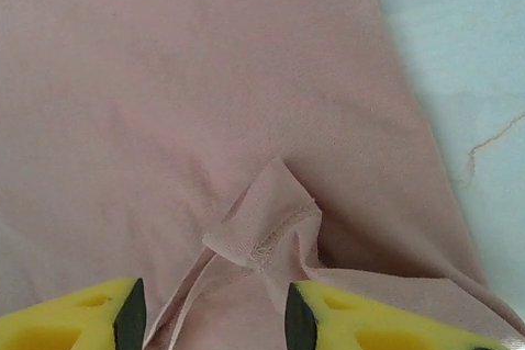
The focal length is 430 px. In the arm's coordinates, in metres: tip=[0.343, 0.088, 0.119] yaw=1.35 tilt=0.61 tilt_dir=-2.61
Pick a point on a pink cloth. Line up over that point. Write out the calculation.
Pink cloth: at (122, 64)
Spot straight below the gripper: (315, 218)
Error right in the picture: about -0.101 m
Error up in the picture: about 0.072 m
Picture right, in the arm's axes = (cos(yaw), sin(yaw)) = (cos(1.35), sin(1.35)) = (0.219, 0.976)
Picture up, in the arm's axes = (-sin(yaw), cos(yaw)) = (-0.976, 0.219)
Move = error right * picture right + error up * picture up = -0.101 * (0.219, 0.976) + 0.072 * (-0.976, 0.219) = (-0.092, -0.083) m
New position = tip + move = (0.343, 0.088) + (-0.092, -0.083) = (0.251, 0.005) m
Distance to move = sqrt((-0.092)^2 + (-0.083)^2) = 0.124 m
Already lined up (within 0.02 m)? 0.124 >= 0.02, so no
